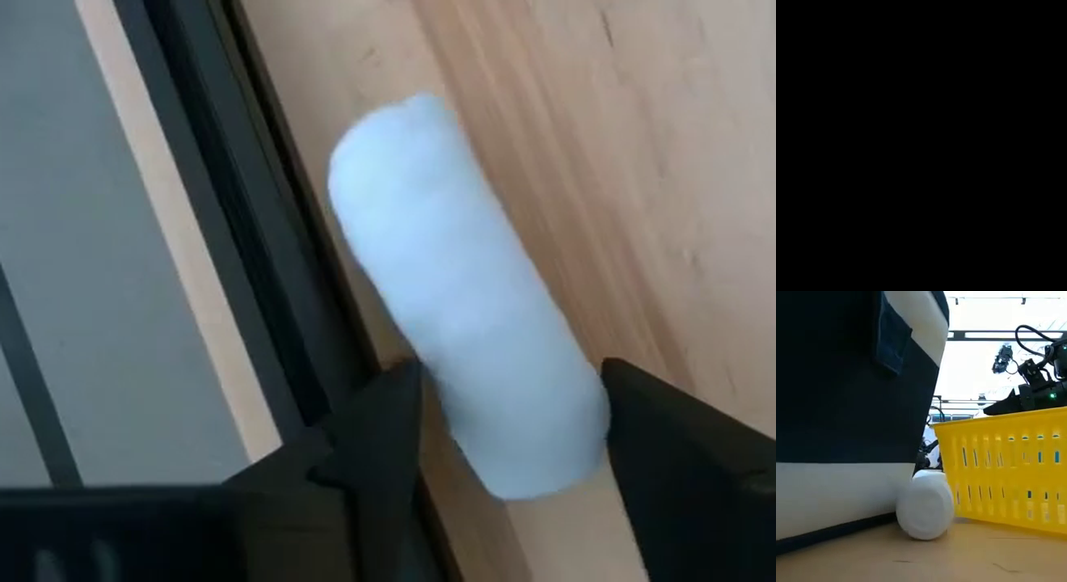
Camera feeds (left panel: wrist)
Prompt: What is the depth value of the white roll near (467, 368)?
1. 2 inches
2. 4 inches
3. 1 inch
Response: 2. 4 inches

